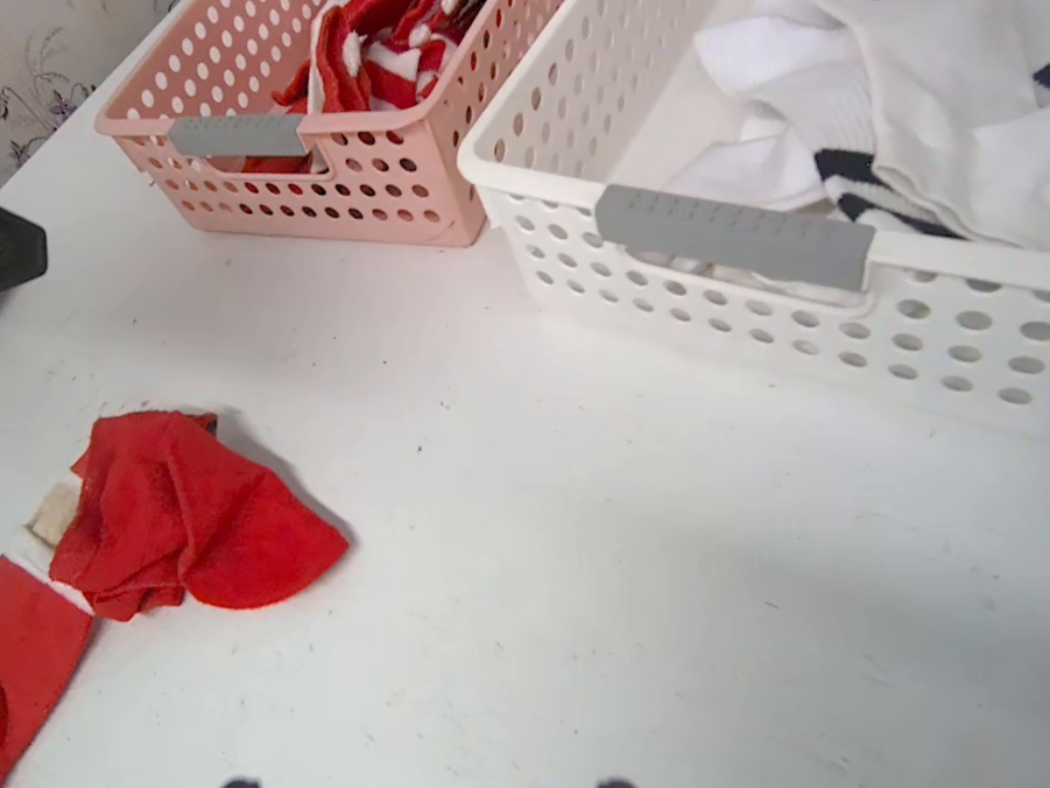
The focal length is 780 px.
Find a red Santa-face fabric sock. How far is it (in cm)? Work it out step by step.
Location: (190, 520)
Endpoints: (186, 415), (203, 600)
Size in the image = √((203 − 186)² + (600 − 415)²) = 186 px
True size ≈ 7.4 cm
Depth = focal length × true size / size in the image = 780 × 7.4 / 186 = 31.0 cm
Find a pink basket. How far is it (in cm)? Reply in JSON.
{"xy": [385, 190], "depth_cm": 37.1}
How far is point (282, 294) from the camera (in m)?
0.419
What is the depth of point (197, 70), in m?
0.472
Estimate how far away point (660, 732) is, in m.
0.238
